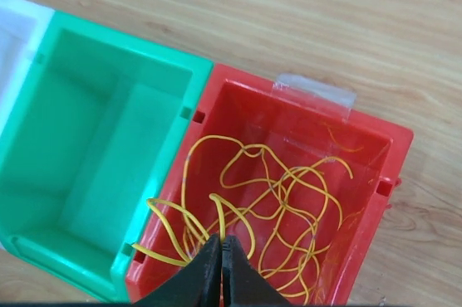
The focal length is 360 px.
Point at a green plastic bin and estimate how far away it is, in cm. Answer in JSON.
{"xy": [82, 158], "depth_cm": 30.6}
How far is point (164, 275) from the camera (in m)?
0.223
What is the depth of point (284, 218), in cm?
26.8
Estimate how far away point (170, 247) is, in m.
0.218
